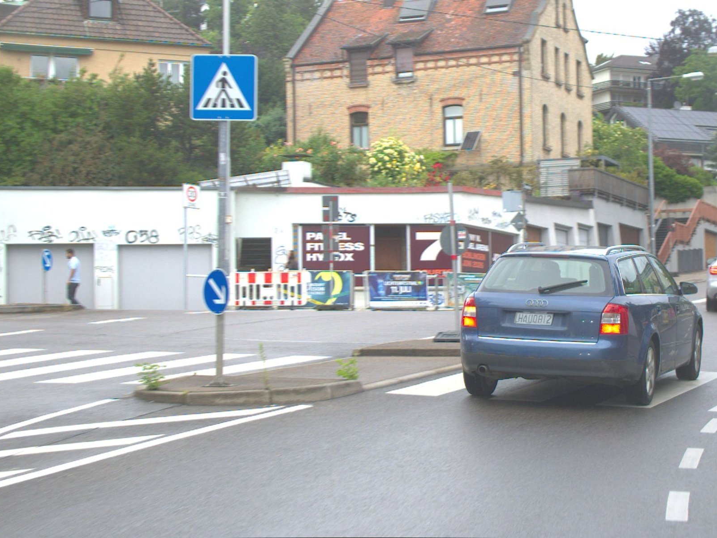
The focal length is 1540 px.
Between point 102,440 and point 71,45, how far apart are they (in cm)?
5133

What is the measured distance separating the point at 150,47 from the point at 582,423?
51.4 meters

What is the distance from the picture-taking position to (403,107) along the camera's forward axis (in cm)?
7097

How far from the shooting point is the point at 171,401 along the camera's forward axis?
44.8ft

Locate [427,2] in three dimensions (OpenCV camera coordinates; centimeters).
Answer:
(335, -1286, 7447)

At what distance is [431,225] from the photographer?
4419 centimetres

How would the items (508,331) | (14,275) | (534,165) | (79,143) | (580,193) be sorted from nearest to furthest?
(508,331) → (14,275) → (79,143) → (580,193) → (534,165)

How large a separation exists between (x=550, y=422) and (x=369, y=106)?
5941 cm

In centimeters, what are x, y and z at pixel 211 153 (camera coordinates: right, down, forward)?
(-476, -370, 4966)

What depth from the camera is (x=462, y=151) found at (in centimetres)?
6951

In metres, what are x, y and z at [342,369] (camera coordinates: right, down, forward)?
(-0.18, 1.09, 16.77)

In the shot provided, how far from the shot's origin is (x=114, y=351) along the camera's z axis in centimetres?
1978

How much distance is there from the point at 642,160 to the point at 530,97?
32.9 feet

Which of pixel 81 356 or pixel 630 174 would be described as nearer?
pixel 81 356

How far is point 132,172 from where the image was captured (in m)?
46.7

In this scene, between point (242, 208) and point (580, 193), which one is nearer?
point (242, 208)

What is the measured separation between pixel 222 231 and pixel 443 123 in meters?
29.6

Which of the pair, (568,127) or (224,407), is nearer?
(224,407)

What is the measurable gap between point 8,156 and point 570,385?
36938mm

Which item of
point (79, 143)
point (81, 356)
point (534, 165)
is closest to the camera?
point (81, 356)

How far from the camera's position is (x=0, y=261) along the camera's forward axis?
4206 cm

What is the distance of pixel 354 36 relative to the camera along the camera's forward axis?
7441cm

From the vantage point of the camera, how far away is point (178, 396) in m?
13.7
